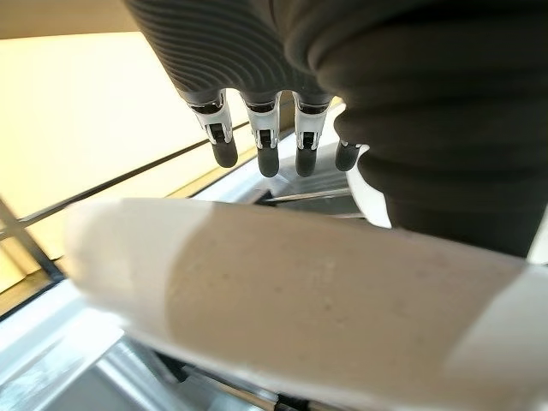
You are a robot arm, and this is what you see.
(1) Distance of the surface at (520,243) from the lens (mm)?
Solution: Looks like 69 mm.
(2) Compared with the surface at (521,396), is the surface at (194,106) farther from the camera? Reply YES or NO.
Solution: YES
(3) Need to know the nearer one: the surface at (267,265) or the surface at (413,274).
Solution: The nearer one is the surface at (413,274).
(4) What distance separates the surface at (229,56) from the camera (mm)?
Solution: I'd estimate 73 mm.
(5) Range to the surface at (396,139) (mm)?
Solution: It's about 61 mm away.
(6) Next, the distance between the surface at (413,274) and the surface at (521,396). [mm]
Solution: Around 45 mm, point to point.
